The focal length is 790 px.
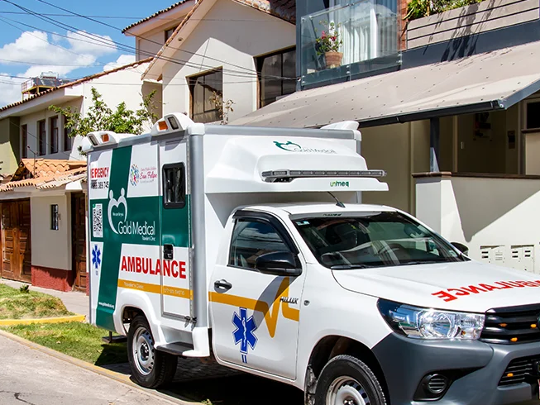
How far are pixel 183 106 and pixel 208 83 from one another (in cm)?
120

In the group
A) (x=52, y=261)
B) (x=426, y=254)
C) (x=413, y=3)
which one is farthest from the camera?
(x=52, y=261)

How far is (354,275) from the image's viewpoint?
20.8ft

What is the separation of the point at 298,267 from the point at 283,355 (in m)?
0.78

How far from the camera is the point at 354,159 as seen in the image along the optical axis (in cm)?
848

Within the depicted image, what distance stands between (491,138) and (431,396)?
869 centimetres

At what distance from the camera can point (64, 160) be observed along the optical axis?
22.9 meters

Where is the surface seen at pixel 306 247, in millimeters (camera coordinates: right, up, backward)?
(309, -384, -6756)

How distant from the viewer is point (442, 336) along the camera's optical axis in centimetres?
563

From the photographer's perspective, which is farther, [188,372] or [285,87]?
[285,87]

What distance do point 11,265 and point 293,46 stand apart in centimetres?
1207

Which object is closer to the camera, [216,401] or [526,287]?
[526,287]

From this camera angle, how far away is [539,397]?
5.78 meters

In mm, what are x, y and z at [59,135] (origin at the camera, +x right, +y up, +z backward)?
(-7082, 2248, -26478)

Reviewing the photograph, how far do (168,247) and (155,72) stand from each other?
15688 mm

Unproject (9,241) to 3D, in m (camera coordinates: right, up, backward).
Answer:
(-8.15, -1.22, -24.40)

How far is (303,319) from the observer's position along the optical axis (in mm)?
6509

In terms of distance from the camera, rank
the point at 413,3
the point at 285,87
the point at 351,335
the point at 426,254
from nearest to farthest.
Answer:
the point at 351,335 → the point at 426,254 → the point at 413,3 → the point at 285,87

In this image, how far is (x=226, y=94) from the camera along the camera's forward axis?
19303 mm

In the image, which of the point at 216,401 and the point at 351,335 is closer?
the point at 351,335

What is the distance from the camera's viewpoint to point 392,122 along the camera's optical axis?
32.2 feet

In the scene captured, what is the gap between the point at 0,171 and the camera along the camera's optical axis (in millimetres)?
30611

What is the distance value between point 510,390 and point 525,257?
4397mm
